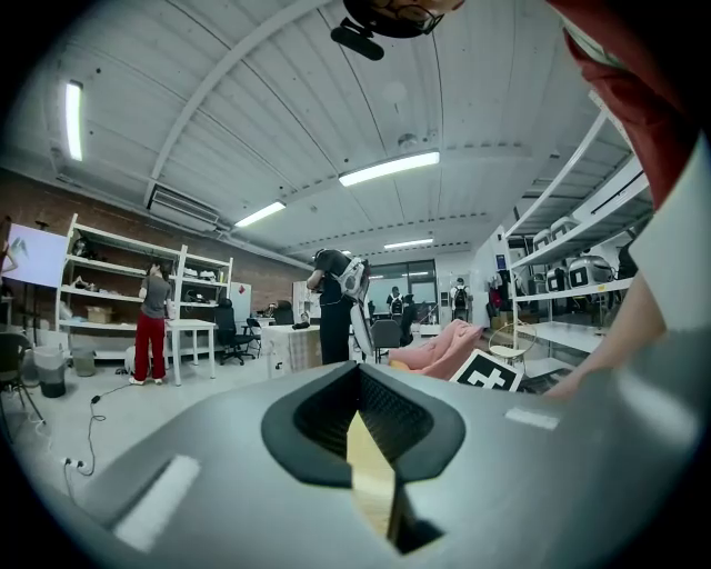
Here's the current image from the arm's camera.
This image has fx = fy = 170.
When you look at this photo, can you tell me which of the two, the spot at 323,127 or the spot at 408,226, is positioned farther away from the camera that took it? the spot at 408,226
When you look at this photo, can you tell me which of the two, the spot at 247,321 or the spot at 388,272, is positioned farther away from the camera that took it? the spot at 388,272
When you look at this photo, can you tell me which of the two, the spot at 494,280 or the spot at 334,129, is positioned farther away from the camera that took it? the spot at 494,280
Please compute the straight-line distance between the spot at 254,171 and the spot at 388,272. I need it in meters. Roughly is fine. 4.3 meters
